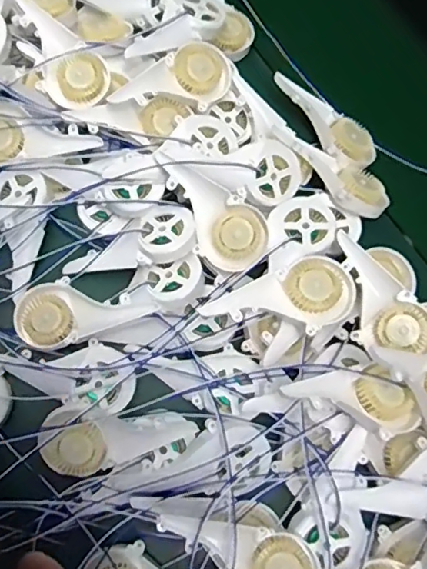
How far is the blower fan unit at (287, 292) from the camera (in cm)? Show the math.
Edges: (203, 316), (326, 257)
Physical size ≈ 8.6 cm
Apparent size = √((326 - 203)² + (316 - 257)²) = 136 px
Focal length ≈ 540 px
Distance = focal length × physical size / apparent size = 540 × 8.6 / 136 = 34.1 cm
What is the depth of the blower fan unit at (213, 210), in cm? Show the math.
Edges: (155, 155), (267, 229)
Physical size ≈ 8.8 cm
Apparent size = √((267 - 155)² + (229 - 155)²) = 134 px
Distance = focal length × physical size / apparent size = 540 × 8.8 / 134 = 35.5 cm
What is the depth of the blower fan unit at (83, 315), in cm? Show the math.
Edges: (23, 341), (154, 303)
Physical size ≈ 8.9 cm
Apparent size = √((154 - 23)² + (341 - 303)²) = 136 px
Distance = focal length × physical size / apparent size = 540 × 8.9 / 136 = 35.3 cm
